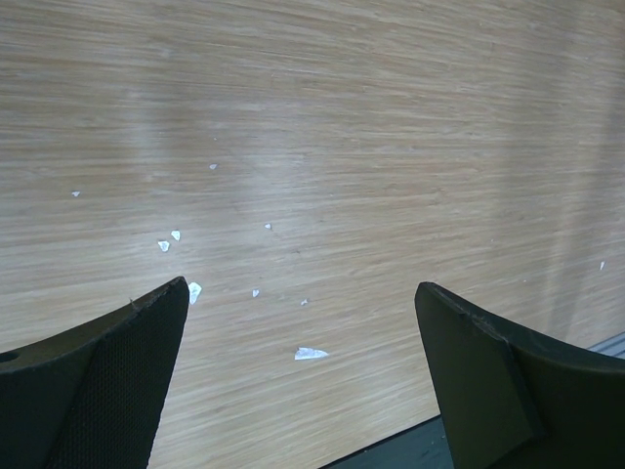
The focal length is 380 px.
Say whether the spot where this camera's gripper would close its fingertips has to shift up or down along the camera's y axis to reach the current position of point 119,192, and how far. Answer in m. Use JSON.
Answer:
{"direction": "up", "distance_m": 0.045}

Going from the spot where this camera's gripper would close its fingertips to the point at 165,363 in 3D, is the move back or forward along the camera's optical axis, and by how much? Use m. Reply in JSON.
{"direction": "back", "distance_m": 0.027}

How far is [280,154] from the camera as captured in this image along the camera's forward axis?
10.78 inches

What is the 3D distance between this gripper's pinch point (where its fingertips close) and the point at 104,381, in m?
0.079

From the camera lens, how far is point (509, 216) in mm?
422

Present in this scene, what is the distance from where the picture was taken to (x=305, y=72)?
26.5cm

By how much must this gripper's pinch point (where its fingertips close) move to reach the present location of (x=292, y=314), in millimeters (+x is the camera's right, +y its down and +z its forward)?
(-14, 46, 170)

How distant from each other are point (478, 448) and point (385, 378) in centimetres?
32.1

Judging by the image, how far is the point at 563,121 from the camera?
42.0cm

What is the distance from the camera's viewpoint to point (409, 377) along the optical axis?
42.0cm

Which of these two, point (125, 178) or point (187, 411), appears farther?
point (187, 411)

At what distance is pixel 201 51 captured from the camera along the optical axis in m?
0.230

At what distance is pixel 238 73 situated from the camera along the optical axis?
0.244 meters

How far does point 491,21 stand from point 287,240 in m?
0.261

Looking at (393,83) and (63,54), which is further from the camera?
(393,83)

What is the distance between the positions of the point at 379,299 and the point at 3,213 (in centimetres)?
28.8

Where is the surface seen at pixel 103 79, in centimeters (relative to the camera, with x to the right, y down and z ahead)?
(-11.7, -8.7, 21.1)

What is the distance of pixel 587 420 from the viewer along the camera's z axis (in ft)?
0.197

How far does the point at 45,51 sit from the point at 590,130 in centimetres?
53.1

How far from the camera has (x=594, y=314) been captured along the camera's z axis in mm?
602

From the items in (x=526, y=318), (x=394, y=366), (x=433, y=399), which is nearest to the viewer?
(x=394, y=366)

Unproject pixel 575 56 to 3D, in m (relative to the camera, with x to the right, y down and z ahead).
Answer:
(0.275, -0.189, 0.398)

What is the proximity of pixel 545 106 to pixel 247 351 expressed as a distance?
1.263 feet

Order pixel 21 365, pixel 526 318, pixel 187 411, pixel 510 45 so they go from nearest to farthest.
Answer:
pixel 21 365
pixel 187 411
pixel 510 45
pixel 526 318

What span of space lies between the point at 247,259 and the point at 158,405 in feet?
0.565

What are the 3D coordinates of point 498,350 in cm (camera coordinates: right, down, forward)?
(4.1, 2.5, 8.5)

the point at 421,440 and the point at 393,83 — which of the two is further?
the point at 421,440
